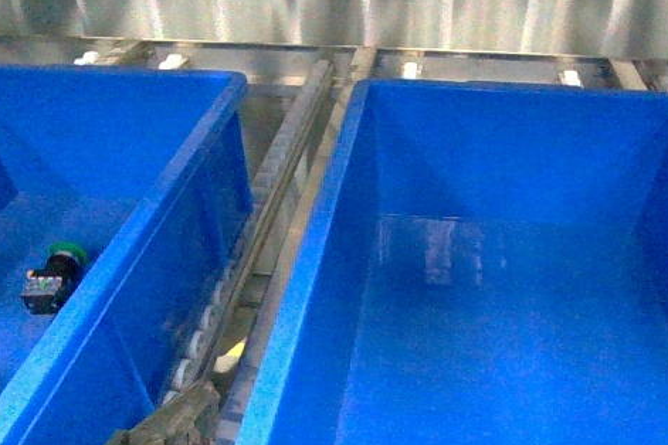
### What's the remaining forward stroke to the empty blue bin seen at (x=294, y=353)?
18.9 cm

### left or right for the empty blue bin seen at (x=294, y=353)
Left

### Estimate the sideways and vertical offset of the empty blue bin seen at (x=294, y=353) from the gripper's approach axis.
Left: 6.6 cm, down: 13.7 cm

